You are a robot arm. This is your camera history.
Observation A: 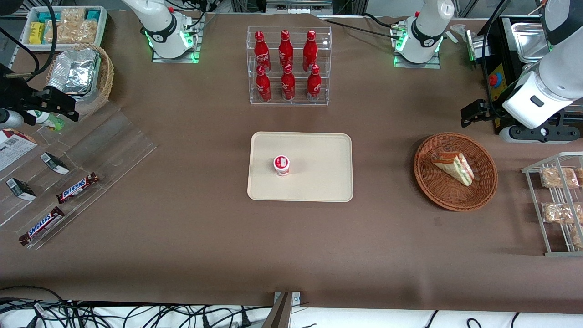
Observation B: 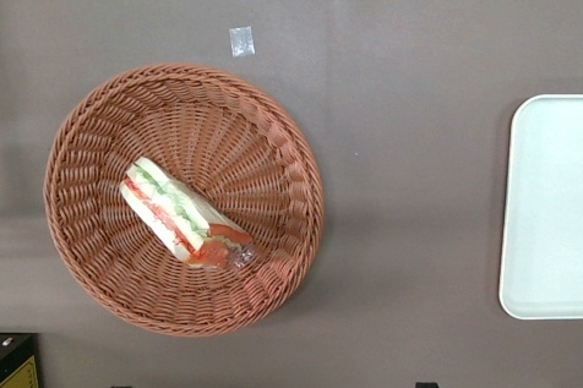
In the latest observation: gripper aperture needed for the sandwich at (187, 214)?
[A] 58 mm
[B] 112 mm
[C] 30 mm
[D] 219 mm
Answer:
A
